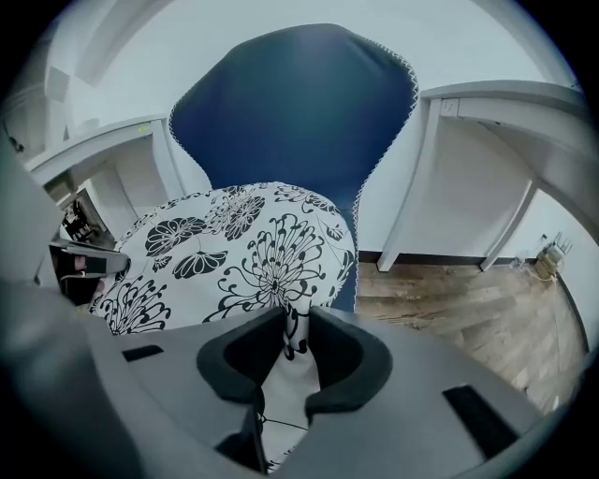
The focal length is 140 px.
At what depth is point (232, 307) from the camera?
0.384 ft

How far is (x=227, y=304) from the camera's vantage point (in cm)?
11.8

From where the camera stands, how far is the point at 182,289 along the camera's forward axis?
0.124 metres

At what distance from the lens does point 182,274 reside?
131 millimetres

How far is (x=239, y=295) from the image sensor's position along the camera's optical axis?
0.122m

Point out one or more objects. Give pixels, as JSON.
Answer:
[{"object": "white bench", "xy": [505, 103]}]

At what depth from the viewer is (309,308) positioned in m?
0.093

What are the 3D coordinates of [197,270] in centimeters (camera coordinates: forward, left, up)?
(13.3, 11.3, -3.8)

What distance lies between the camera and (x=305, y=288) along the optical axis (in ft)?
0.323

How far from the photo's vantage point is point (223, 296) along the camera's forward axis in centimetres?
12.2
